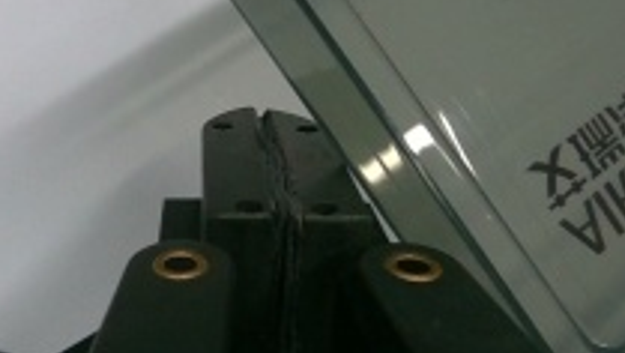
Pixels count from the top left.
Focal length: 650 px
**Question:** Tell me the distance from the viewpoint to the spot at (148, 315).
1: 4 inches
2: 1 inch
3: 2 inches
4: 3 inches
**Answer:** 4

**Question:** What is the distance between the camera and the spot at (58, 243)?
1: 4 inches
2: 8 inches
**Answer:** 1

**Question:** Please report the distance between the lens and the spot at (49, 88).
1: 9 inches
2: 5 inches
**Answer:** 2

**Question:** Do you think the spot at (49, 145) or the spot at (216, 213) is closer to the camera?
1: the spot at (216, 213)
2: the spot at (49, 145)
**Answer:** 1

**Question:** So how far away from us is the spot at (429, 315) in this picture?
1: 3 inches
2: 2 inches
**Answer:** 1

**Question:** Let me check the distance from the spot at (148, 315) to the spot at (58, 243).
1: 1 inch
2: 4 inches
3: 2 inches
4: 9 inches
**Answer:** 3

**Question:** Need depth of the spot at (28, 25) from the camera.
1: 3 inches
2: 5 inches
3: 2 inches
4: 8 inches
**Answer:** 2

